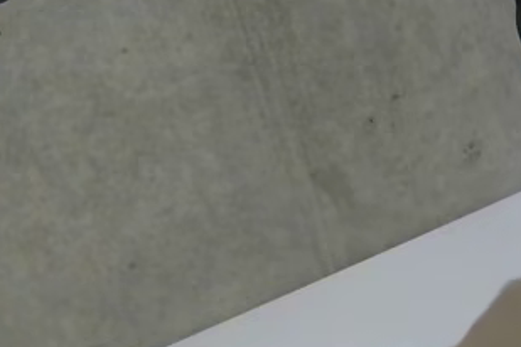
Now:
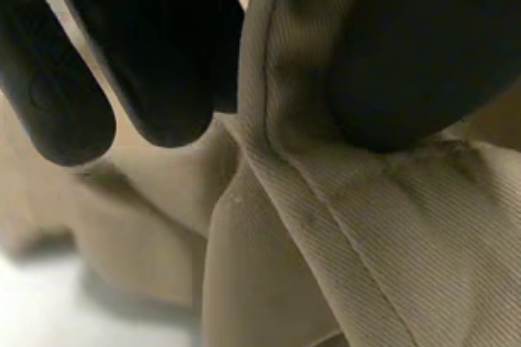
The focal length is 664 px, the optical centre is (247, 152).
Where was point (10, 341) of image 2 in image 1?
out of view
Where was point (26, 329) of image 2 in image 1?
out of view
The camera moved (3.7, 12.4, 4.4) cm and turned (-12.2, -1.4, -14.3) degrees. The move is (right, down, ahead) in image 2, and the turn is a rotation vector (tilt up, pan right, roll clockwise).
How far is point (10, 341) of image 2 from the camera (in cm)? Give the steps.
In image 1: out of view, so can't triangulate
Depth by eye ≈ 30.5 cm
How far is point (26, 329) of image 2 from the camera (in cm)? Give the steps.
In image 1: out of view, so can't triangulate
Depth by eye ≈ 31.1 cm
